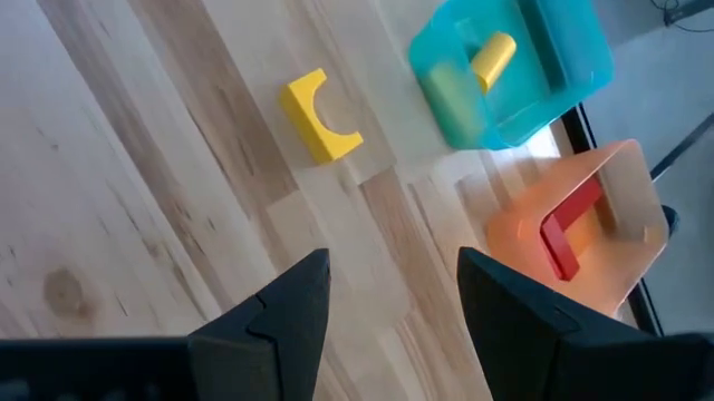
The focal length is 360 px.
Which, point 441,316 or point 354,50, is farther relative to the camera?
point 441,316

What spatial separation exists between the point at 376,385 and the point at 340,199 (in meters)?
0.155

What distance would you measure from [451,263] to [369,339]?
103mm

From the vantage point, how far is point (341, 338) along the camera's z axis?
283 mm

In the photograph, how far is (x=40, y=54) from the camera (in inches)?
8.11

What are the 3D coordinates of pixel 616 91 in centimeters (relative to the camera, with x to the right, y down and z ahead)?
(101.8, -44.9, 145.6)

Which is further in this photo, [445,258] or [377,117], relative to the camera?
[445,258]

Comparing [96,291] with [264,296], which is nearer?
[264,296]

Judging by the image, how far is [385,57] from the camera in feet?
1.034

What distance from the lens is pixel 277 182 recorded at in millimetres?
266

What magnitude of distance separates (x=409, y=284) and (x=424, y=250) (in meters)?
0.033

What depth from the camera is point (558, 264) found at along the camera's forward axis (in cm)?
38.0

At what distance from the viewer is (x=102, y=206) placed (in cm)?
21.6

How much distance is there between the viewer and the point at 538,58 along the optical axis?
40.5 cm

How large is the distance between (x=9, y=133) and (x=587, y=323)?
0.910 ft

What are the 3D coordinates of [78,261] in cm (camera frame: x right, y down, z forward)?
(-16.7, 3.4, 20.9)

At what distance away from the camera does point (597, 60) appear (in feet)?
1.200

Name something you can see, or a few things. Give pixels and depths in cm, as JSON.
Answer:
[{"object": "yellow arch block", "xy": [307, 116], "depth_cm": 24.8}]
